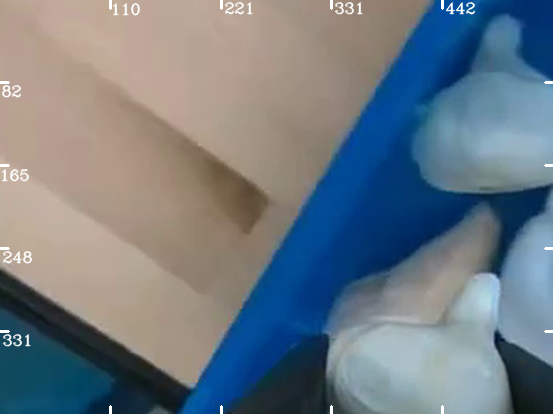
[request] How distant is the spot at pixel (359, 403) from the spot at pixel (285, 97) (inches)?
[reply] 3.9
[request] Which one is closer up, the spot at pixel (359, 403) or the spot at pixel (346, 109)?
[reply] spot at pixel (359, 403)
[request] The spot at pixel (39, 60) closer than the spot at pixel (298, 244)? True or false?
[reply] false
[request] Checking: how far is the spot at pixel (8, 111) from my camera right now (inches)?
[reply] 7.7
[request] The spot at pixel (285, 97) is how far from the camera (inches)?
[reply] 6.5
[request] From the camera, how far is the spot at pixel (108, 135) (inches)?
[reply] 7.4
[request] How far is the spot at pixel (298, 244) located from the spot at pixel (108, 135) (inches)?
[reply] 3.7
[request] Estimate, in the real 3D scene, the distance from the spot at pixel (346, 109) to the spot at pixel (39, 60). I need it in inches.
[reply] 3.5
